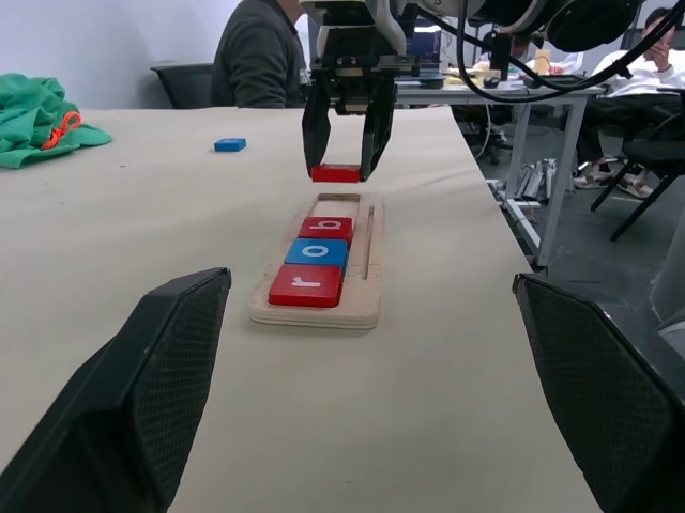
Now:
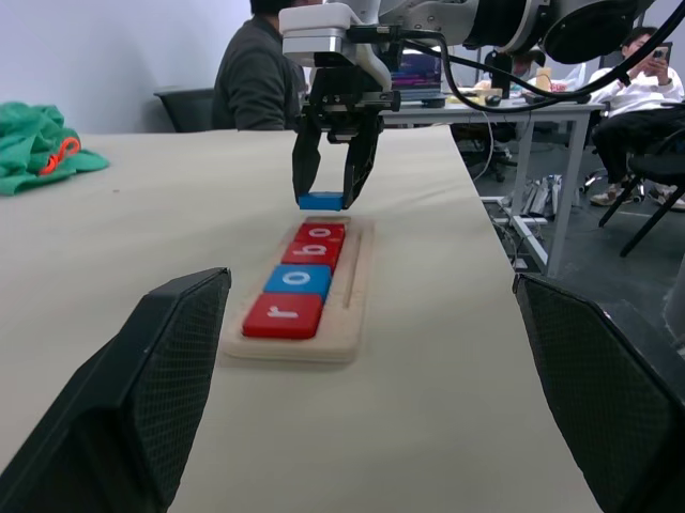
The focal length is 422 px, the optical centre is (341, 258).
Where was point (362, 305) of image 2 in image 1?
[379, 277]
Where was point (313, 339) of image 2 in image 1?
[336, 307]
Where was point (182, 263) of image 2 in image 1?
[199, 237]
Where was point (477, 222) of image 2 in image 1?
[483, 202]
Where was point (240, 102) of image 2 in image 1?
[241, 77]
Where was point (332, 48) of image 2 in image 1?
moved
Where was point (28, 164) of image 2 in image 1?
[31, 137]
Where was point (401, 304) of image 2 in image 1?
[415, 277]
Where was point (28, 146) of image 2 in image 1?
[31, 119]
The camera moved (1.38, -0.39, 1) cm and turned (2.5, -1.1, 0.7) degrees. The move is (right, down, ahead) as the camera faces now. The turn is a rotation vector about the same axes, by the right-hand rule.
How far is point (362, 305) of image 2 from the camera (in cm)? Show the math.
In image 1: (379, 277)
Lens distortion: small
With the camera's turn undone = (379, 277) rotated by (-2.5, 1.1, -0.7) degrees = (388, 295)
Disparity in x = 388 − 362 = 26 px
Pixels from centre = 388 − 341 = 47 px
Depth = (focal length × move right − pixels from centre × move ahead) / disparity = (422 × 1.38 − 47 × 1) / 26 = (582.36 − 47) / 26 = 535.36 / 26 = 20.6 cm
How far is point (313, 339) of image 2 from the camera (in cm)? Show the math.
In image 1: (336, 307)
Lens distortion: small
With the camera's turn undone = (336, 307) rotated by (-2.5, 1.1, -0.7) degrees = (345, 326)
Disparity in x = 345 − 313 = 32 px
Pixels from centre = 345 − 341 = 4 px
Depth = (focal length × move right − pixels from centre × move ahead) / disparity = (422 × 1.38 − 4 × 1) / 32 = (582.36 − 4) / 32 = 578.36 / 32 = 18.1 cm
